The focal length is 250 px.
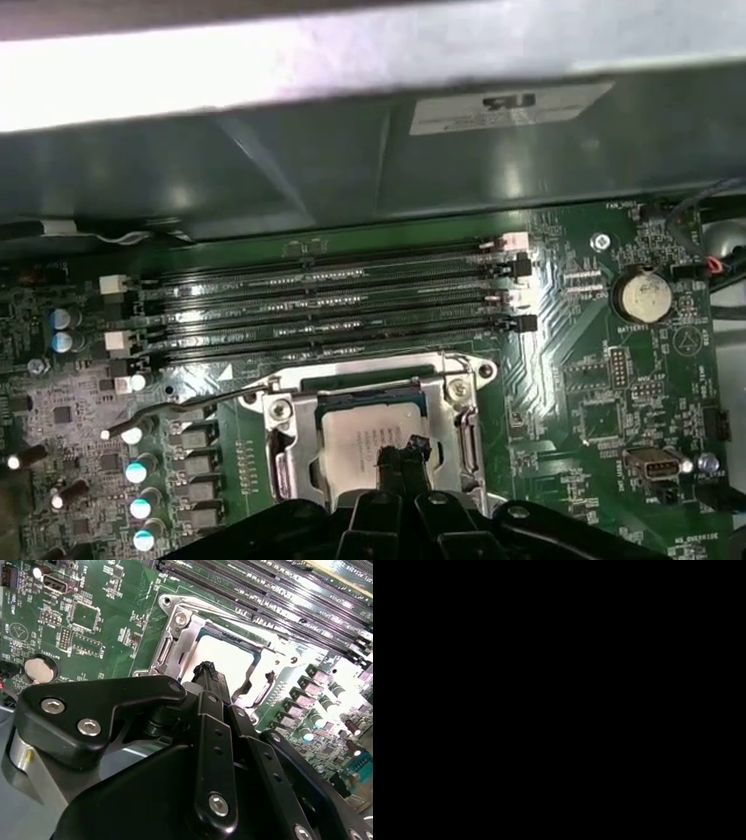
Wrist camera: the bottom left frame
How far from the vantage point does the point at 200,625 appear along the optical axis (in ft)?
0.518

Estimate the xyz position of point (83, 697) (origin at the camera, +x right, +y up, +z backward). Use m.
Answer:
(-0.033, 0.001, -0.082)

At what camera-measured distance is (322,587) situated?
0.484ft

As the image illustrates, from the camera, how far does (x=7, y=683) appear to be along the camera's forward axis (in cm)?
19.3

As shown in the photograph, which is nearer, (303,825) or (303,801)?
(303,825)

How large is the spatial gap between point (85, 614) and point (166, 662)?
61 mm

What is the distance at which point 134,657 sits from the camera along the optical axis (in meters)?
0.178

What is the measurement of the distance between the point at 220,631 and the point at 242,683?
4.0cm

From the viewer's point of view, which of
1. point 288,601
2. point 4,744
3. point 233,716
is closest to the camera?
point 233,716

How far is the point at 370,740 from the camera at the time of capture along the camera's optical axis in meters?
0.199

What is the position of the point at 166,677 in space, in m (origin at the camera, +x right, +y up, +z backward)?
(-0.009, 0.010, -0.116)

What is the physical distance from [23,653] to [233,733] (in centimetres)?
16.1

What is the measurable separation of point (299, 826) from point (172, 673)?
12.7cm

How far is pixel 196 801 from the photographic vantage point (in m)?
0.062

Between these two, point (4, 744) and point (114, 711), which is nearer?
point (114, 711)

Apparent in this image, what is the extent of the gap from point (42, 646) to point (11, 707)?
0.194ft

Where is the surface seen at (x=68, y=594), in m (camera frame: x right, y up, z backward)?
(-0.074, 0.067, -0.158)

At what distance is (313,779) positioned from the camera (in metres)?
0.100

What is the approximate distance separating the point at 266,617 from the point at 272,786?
11.5 centimetres

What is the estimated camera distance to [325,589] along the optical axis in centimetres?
14.8

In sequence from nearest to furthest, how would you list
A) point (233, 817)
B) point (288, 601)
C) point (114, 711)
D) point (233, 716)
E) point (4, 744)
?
point (233, 817) → point (114, 711) → point (233, 716) → point (288, 601) → point (4, 744)

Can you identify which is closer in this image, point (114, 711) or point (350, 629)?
point (114, 711)

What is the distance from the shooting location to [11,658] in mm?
183
